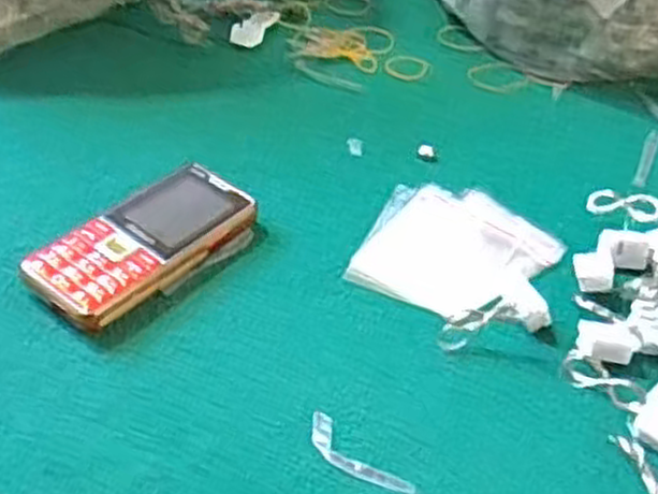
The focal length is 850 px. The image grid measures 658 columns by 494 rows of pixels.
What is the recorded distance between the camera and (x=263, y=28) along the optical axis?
2.109 feet

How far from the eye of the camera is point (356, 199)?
20.30 inches

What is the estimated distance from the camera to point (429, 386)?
0.415m

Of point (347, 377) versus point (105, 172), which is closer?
point (347, 377)

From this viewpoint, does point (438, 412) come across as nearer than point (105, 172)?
Yes

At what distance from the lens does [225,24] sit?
63.4 cm

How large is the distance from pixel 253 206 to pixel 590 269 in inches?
7.47

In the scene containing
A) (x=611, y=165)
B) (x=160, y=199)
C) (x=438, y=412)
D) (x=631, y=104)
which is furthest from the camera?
(x=631, y=104)

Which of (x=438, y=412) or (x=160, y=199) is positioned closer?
(x=438, y=412)

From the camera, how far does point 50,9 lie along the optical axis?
59.7cm

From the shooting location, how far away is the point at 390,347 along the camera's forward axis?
1.413ft

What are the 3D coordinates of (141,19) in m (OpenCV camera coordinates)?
(-0.141, -0.170, 0.636)

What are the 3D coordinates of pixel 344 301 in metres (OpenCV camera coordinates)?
(0.008, 0.029, 0.453)

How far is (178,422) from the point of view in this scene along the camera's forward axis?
1.272ft

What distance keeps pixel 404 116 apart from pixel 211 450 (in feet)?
0.963

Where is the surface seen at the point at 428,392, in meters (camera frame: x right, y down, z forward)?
(0.049, 0.071, 0.413)

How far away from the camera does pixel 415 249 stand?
1.596ft

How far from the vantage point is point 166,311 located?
43.7cm

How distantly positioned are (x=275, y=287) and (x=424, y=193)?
4.84 inches

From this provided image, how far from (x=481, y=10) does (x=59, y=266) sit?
1.255ft

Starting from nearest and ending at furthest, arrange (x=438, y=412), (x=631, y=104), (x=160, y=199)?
(x=438, y=412)
(x=160, y=199)
(x=631, y=104)

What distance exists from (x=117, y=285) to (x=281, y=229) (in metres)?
0.109

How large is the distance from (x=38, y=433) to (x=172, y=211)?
0.146 metres
